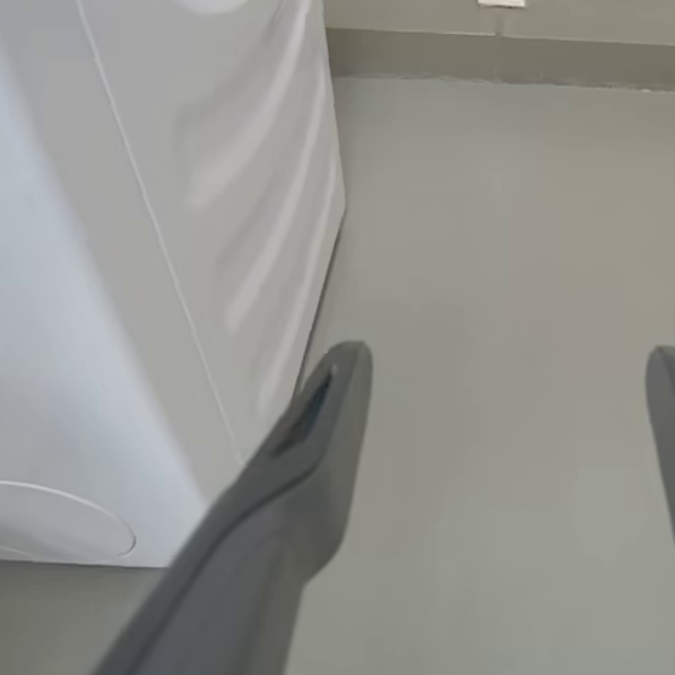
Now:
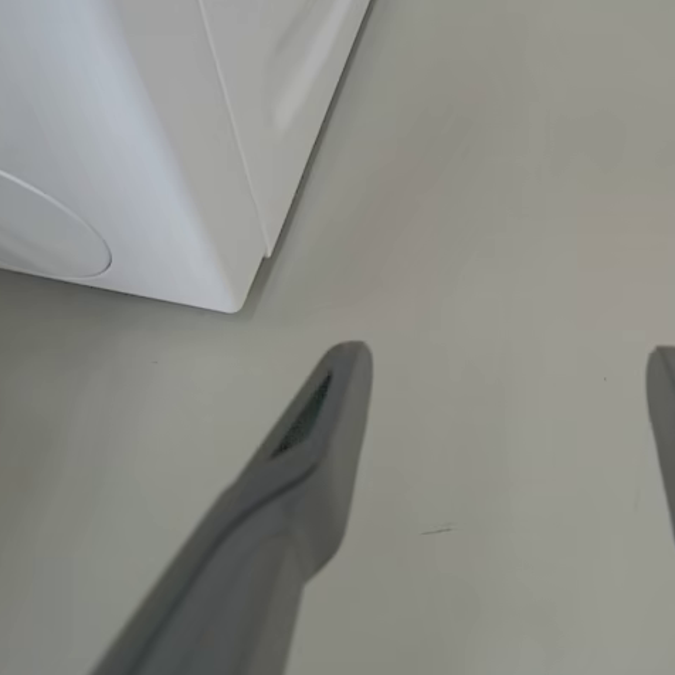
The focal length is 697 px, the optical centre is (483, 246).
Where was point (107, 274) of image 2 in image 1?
[129, 554]
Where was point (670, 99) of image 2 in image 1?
[567, 332]
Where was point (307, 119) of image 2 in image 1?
[278, 401]
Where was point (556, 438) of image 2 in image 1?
[505, 639]
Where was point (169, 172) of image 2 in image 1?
[182, 473]
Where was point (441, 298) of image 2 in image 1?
[400, 532]
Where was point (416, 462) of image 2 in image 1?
out of view
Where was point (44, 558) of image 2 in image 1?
out of view
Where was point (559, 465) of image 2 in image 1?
[510, 662]
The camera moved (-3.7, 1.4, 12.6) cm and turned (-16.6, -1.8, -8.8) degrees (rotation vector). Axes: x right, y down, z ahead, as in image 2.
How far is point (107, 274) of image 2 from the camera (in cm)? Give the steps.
In image 1: (129, 554)
Lens distortion: small
Corrected for the turn = (129, 554) rotated by (16.6, 1.8, 8.8) degrees = (154, 283)
Parallax in x = 154 - 107 = 47 px
Pixels from centre = 154 - 483 = -329 px
Depth = (focal length * move right - pixels from centre * move ahead) / parallax = (697 * (-3.7) - (-329) * 12.6) / 47 = (-2578.9 - (-4145.4)) / 47 = 1566.5 / 47 = 33.3 cm
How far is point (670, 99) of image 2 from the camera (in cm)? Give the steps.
In image 1: (567, 332)
Lens distortion: small
Corrected for the turn = (567, 332) rotated by (16.6, 1.8, 8.8) degrees = (591, 143)
Parallax in x = 591 - 670 = -79 px
Pixels from centre = 591 - 483 = 108 px
Depth = (focal length * move right - pixels from centre * move ahead) / parallax = (697 * (-3.7) - 108 * 12.6) / (-79) = (-2578.9 - 1360.8) / (-79) = -3939.7 / (-79) = 49.9 cm
